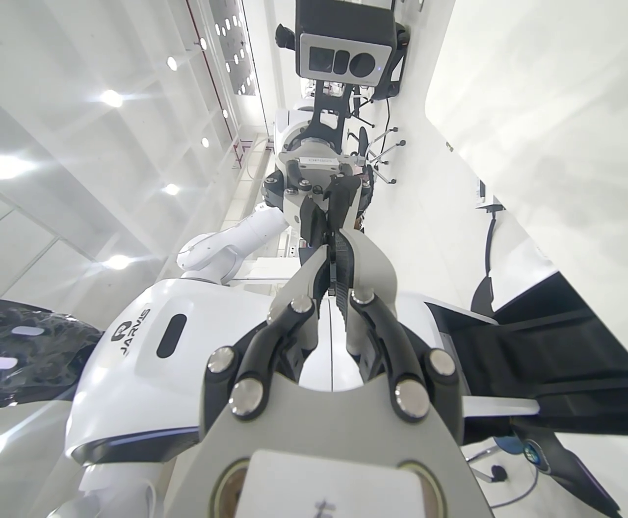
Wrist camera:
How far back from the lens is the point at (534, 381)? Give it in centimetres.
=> Roughly 53.1cm.
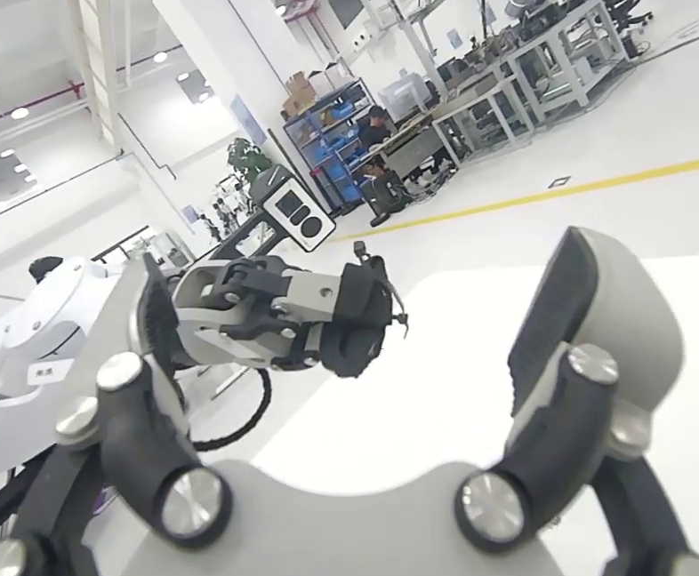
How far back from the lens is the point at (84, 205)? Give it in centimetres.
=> Roughly 650.8cm.
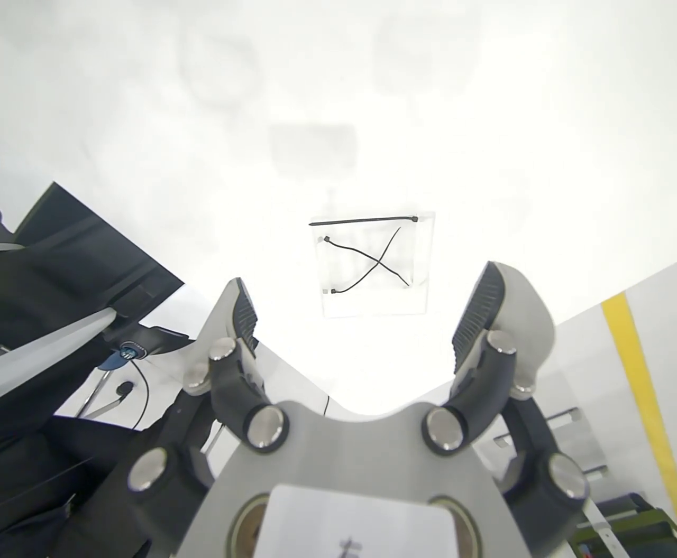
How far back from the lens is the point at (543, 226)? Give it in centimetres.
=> Roughly 21.8cm.
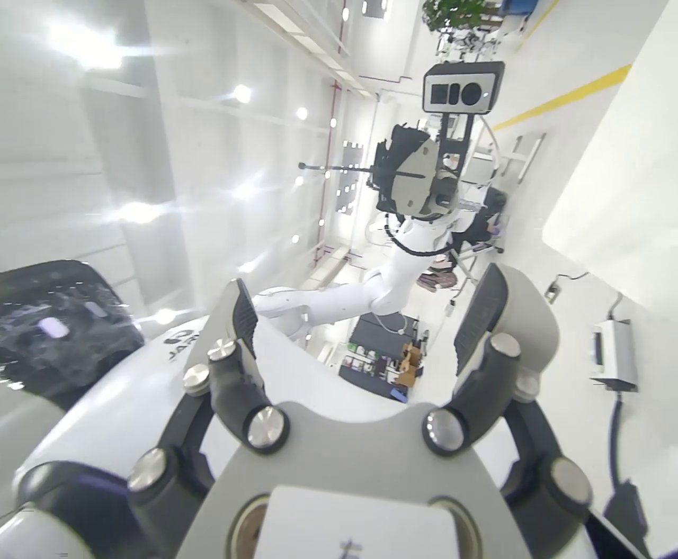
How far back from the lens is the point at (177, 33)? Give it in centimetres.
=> Roughly 383.9cm.
